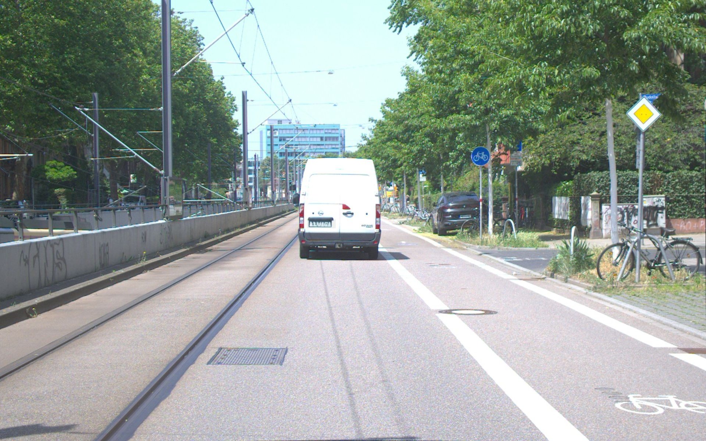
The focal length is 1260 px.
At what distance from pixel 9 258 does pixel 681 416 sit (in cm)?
1039

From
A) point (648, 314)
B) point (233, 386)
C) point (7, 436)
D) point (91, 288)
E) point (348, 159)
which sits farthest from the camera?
point (348, 159)

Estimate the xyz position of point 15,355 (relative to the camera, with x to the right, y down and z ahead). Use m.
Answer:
(-3.27, 1.35, 12.26)

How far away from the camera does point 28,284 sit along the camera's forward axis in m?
17.6

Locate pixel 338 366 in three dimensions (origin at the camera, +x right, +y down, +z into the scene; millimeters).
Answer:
(-114, 1350, 11376)

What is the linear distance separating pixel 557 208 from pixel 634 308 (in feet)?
105

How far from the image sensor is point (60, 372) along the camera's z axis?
11.0m

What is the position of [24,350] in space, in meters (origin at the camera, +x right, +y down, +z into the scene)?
(-3.27, 1.34, 12.64)

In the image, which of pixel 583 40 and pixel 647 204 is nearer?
pixel 583 40

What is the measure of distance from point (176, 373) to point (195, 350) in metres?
1.79

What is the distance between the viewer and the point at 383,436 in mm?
8129

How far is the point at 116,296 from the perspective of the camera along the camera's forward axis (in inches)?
763

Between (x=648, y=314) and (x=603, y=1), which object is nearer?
(x=648, y=314)

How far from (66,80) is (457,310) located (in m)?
65.4

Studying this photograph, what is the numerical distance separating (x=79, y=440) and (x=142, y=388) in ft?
7.11

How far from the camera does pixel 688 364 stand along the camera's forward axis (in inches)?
460

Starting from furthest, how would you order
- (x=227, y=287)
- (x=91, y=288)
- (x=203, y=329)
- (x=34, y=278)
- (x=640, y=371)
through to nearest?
(x=227, y=287)
(x=91, y=288)
(x=34, y=278)
(x=203, y=329)
(x=640, y=371)

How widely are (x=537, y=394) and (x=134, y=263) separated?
56.0ft

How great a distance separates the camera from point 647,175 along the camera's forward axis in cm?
3993

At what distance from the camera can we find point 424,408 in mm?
9162

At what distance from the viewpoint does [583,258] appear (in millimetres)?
23188

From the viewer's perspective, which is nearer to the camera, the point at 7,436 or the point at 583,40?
the point at 7,436

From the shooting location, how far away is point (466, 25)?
39.9 metres
